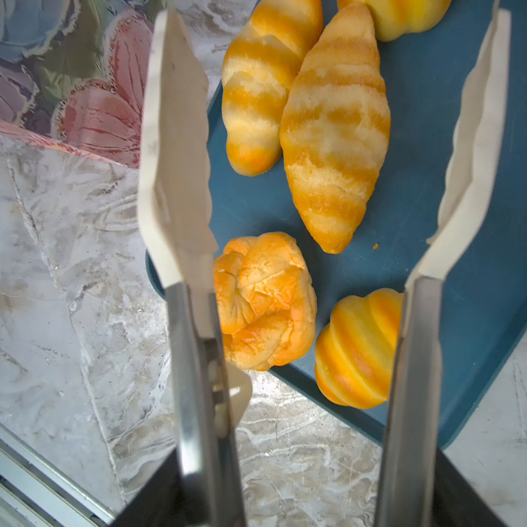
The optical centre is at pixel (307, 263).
**Question:** How far is the croissant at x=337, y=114 from the fingertips along the camera's axes (x right, y down, z forward)? Express x, y, z in cm as the signed offset from the fingertips to it.
**Answer:** (1.7, -12.8, 7.0)

